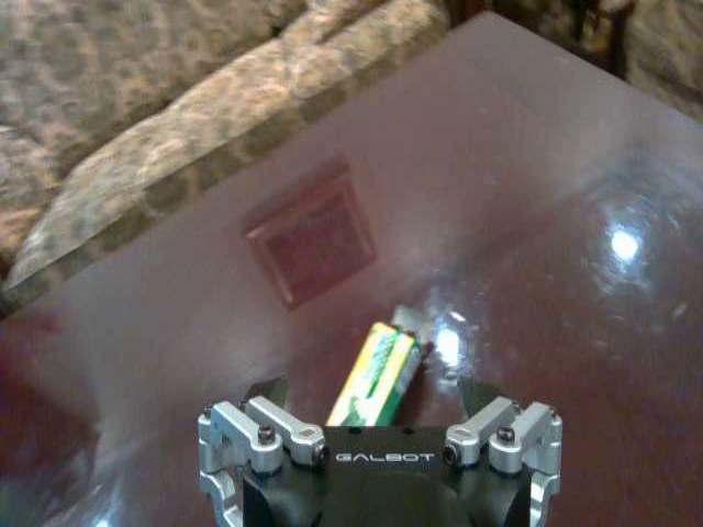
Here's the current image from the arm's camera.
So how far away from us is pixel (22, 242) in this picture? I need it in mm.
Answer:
Pixel (22, 242) sits 1275mm from the camera.
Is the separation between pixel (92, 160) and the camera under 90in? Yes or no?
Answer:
yes
